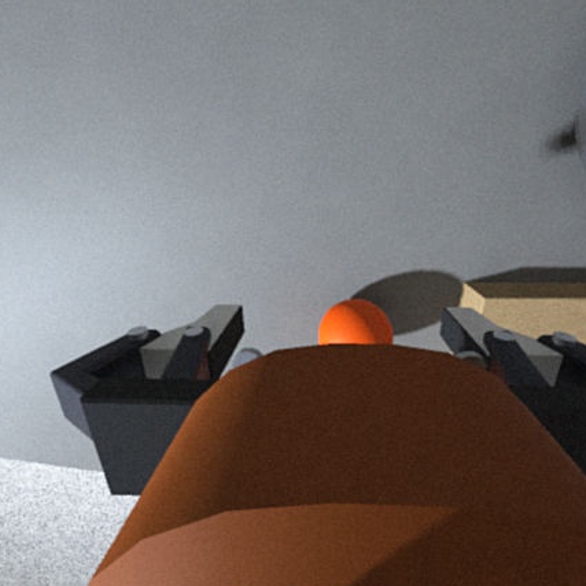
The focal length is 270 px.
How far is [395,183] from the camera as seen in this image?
0.186m

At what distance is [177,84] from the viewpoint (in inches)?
6.91

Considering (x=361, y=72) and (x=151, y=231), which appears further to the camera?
(x=151, y=231)

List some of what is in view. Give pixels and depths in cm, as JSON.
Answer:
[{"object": "ball", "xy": [356, 324], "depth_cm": 18.6}]

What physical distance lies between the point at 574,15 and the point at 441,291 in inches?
7.74

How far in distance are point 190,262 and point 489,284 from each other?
243 millimetres

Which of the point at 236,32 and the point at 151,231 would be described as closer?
the point at 236,32

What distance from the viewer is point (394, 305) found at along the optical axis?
0.750ft

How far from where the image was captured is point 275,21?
0.154 meters

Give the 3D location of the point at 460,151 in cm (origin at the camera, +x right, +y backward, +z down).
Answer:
(12.0, -17.2, -10.2)

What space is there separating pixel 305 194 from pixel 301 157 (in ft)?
0.086

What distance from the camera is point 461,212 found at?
0.623 feet

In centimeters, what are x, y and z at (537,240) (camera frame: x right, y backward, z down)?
(19.4, -19.3, -4.3)

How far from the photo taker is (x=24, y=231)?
0.233 meters

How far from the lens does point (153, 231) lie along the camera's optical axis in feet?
0.728

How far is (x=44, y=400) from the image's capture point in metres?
0.308

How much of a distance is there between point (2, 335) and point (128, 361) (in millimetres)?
297
